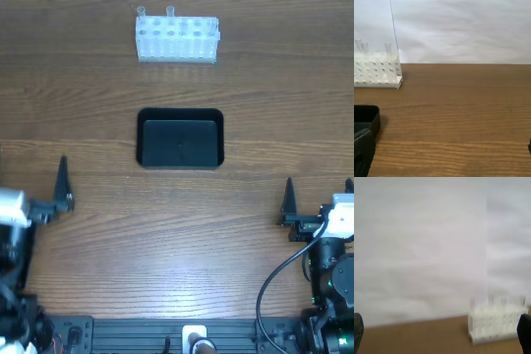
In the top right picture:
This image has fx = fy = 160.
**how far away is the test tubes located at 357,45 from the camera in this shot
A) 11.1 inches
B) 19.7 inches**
B

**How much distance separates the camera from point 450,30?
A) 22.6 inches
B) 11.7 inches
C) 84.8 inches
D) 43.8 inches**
A

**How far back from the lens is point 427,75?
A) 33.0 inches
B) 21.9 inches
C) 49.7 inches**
B

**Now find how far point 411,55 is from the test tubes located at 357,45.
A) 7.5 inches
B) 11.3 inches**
A

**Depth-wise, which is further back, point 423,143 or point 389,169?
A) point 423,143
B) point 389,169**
A

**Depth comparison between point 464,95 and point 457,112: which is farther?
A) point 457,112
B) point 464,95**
B

